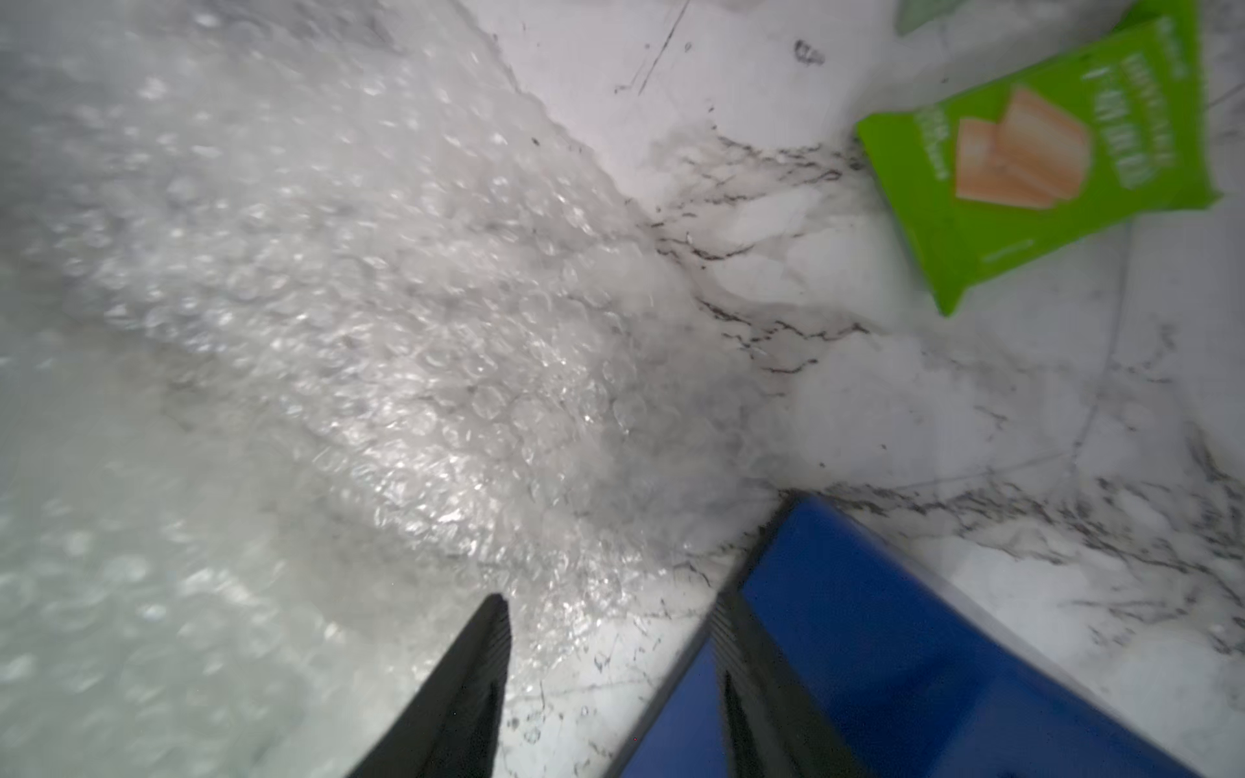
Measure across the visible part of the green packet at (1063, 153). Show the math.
True size ~ 4.3 cm
Endpoints: (1027, 69), (1096, 230)
Size in the image = sqrt((1096 - 1027)**2 + (230 - 69)**2) = 175 px
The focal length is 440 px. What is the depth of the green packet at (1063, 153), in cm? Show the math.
Distance = focal length * true size / size in the image = 440 * 4.3 / 175 = 10.8 cm
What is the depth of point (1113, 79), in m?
0.111
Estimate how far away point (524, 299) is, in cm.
13.0
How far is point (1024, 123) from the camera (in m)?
0.113
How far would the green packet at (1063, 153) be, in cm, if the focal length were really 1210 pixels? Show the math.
Distance = focal length * true size / size in the image = 1210 * 4.3 / 175 = 29.7 cm
